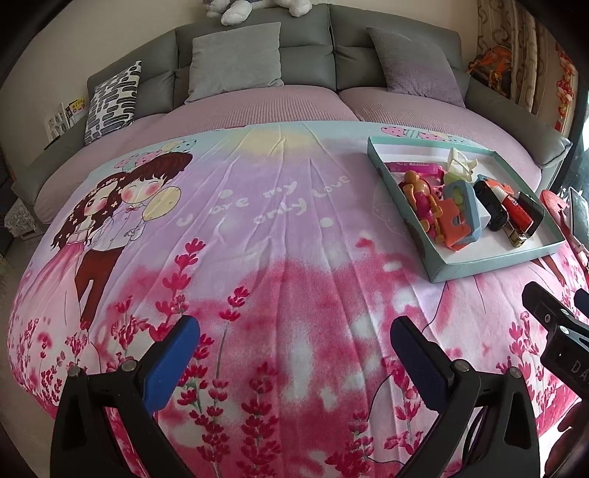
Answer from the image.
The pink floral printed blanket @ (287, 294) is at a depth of 7.0in.
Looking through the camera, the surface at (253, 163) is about 12.1in away.
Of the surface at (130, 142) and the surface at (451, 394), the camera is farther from the surface at (130, 142).
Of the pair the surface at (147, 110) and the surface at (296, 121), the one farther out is the surface at (147, 110).
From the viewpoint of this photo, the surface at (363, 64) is 27.5in away.
